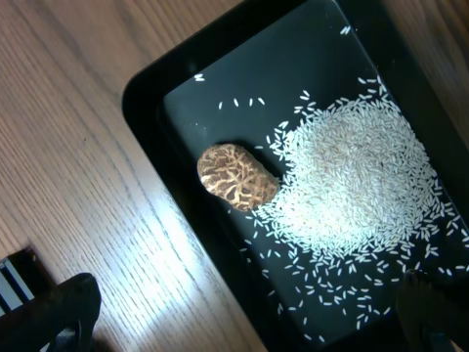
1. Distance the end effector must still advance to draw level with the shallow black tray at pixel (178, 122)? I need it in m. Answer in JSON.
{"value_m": 0.182}
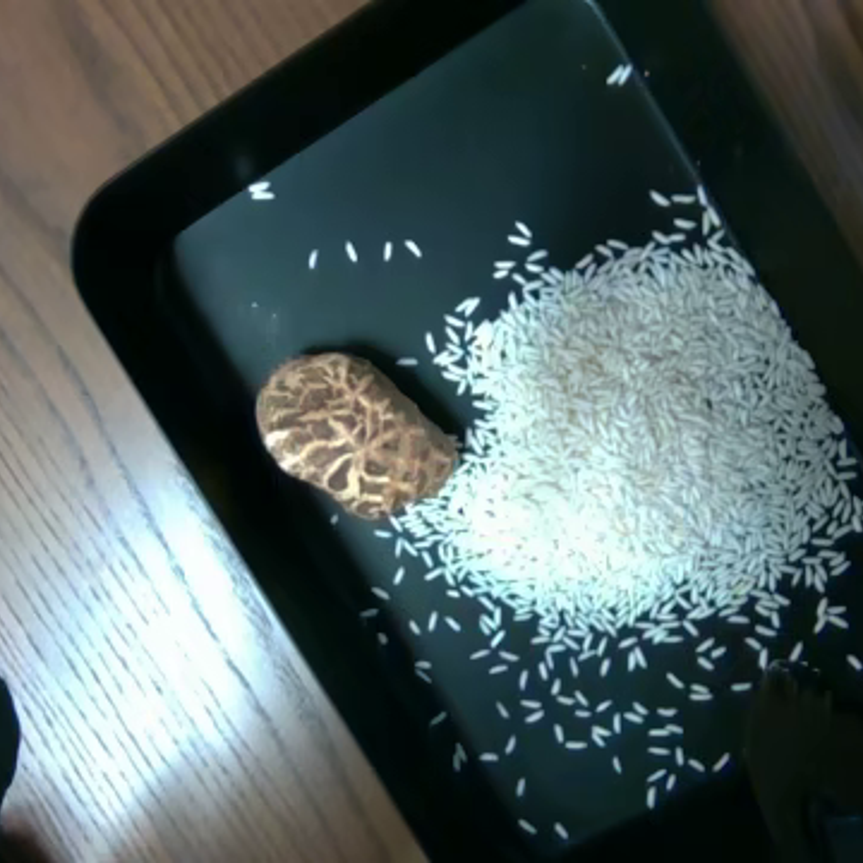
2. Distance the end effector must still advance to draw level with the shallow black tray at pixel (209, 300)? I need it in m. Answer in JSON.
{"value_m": 0.182}
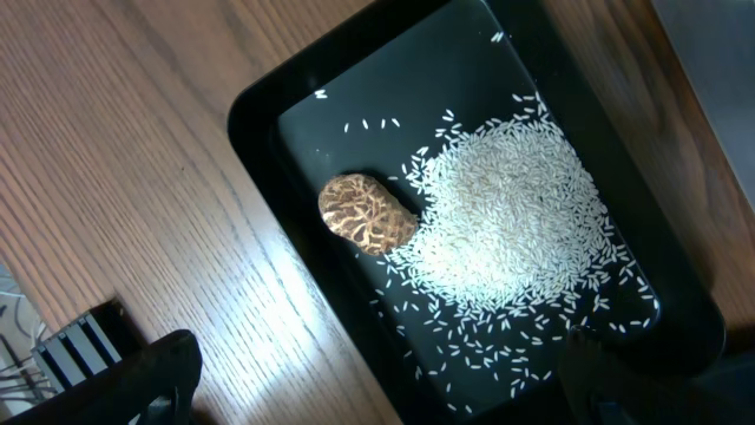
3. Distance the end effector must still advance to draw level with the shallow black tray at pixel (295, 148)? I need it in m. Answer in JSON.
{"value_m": 0.182}
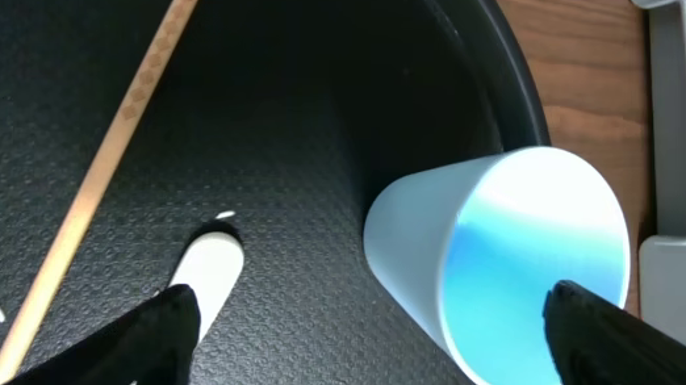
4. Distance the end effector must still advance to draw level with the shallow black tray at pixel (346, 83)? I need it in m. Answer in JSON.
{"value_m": 0.120}
